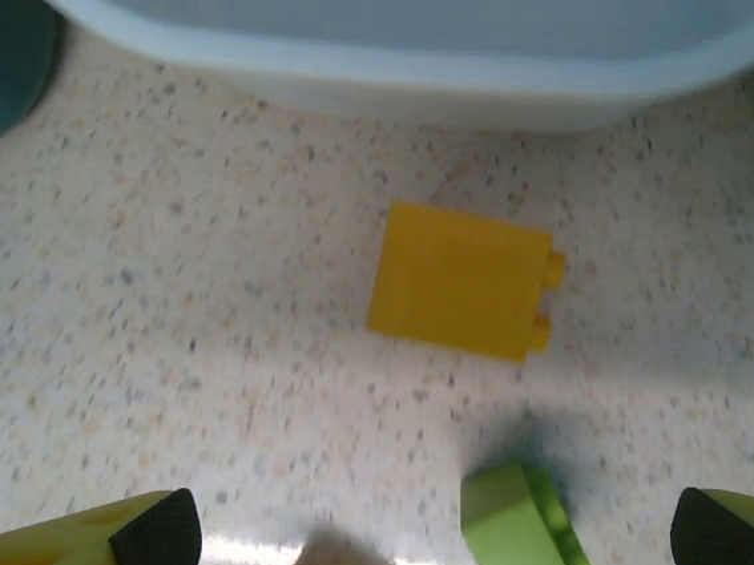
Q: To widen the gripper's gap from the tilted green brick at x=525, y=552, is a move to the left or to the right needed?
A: left
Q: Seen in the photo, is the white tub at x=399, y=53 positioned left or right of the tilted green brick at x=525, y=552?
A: left
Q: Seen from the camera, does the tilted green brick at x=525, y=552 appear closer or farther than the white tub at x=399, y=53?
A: farther
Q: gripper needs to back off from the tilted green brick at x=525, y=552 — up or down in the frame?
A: up
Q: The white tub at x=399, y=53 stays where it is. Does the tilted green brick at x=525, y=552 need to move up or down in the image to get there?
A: up
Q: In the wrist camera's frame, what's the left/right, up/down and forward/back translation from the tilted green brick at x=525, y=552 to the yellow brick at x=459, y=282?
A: left by 1.6 centimetres / up by 6.4 centimetres / back by 0.3 centimetres
